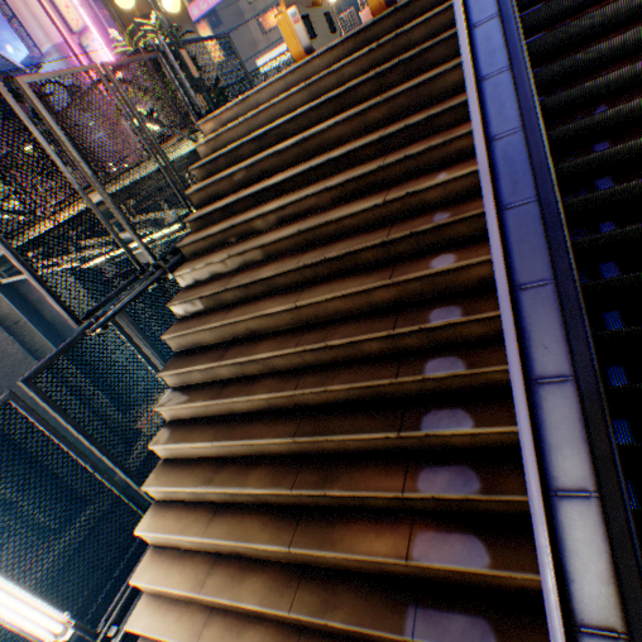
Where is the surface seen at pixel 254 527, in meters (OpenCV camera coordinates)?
(-0.58, 1.85, 3.65)

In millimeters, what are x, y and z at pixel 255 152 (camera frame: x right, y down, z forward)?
(-867, -2286, 5528)

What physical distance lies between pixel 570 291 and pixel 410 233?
1.67m

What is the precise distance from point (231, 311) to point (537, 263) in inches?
129

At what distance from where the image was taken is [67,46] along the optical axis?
27248 mm

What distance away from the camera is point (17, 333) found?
407 inches

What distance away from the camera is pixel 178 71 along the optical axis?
21.6ft

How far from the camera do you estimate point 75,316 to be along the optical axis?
177 inches

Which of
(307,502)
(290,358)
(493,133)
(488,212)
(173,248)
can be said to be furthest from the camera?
(173,248)

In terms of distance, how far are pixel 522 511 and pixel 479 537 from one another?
0.34m

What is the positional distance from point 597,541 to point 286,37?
30.3 ft

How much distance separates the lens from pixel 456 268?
10.6 feet

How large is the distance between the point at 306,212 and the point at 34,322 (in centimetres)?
1158

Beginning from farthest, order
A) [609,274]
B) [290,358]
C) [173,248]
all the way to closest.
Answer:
[173,248] > [290,358] > [609,274]

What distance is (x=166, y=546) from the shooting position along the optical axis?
437 centimetres

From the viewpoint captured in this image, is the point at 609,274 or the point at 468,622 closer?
the point at 468,622

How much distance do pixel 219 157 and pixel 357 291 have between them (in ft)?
11.1

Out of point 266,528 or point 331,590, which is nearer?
point 331,590

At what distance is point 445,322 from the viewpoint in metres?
3.14

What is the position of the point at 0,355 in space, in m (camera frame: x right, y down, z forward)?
(-7.31, 0.79, 9.63)

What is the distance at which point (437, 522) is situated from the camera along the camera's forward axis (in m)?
2.89

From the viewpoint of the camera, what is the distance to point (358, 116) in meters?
4.48
